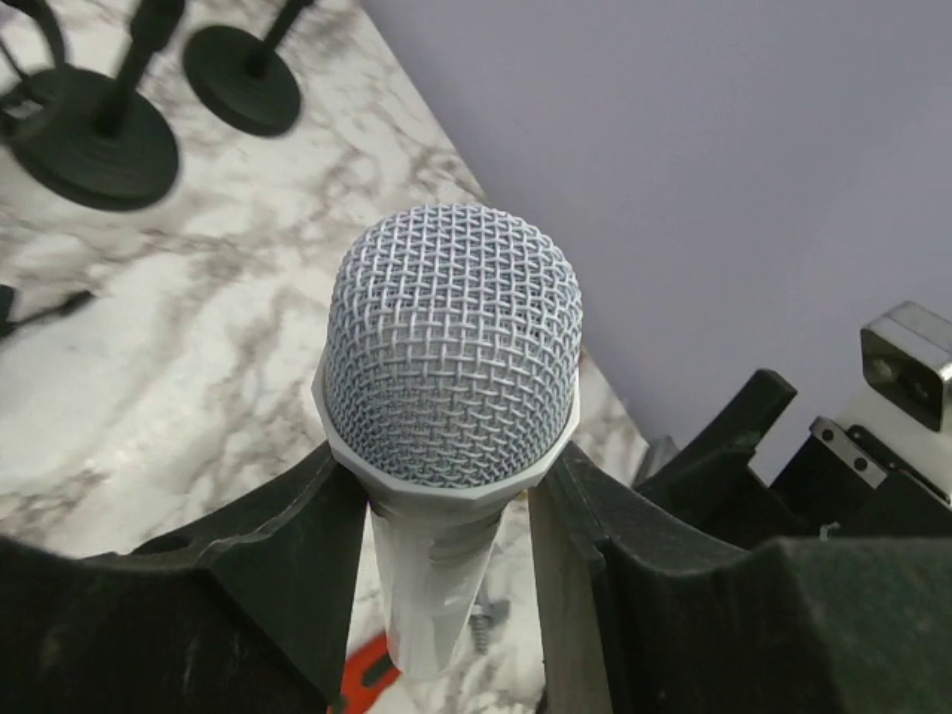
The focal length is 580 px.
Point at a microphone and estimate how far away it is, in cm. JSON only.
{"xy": [451, 350], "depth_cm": 9.1}
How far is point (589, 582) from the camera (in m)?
0.072
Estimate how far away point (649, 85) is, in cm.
65.1
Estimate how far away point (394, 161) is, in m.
0.652
